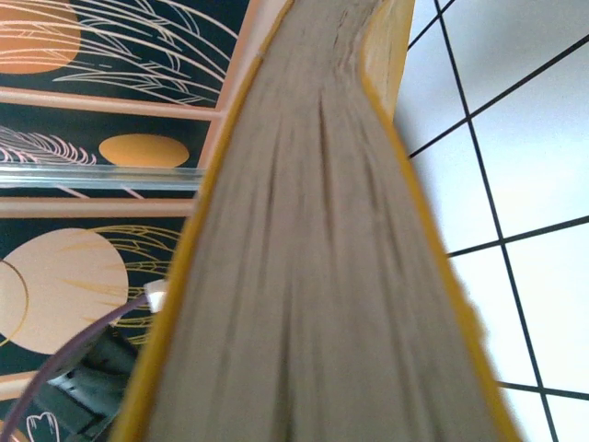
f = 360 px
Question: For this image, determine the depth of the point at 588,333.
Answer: around 21 centimeters

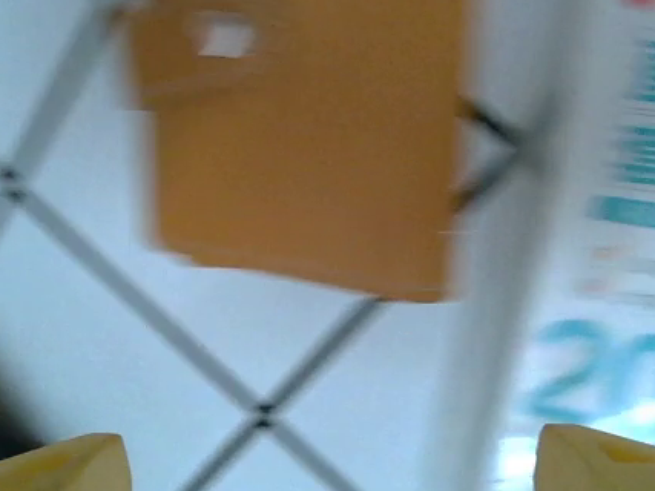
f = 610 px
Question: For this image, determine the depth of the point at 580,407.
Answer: around 14 centimeters

